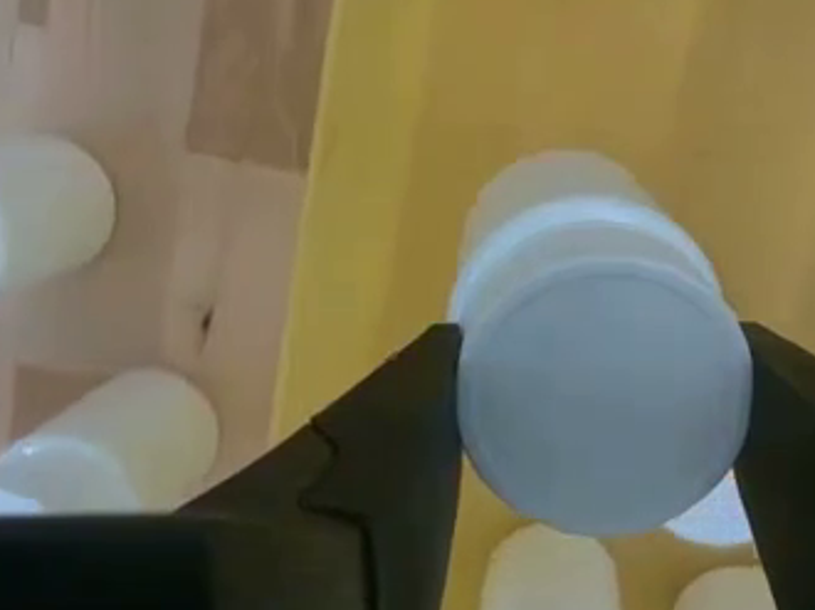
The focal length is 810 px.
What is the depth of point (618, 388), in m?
0.093
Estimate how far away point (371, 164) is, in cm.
22.5
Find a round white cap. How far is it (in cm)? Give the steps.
Position in the image: (606, 359)
Endpoints: (605, 260), (605, 534)
Apparent size = 534 - 260 = 274 px
Physical size ~ 3.4 cm
Depth = focal length * physical size / apparent size = 810 * 3.4 / 274 = 10.1 cm
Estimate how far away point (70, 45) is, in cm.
22.4
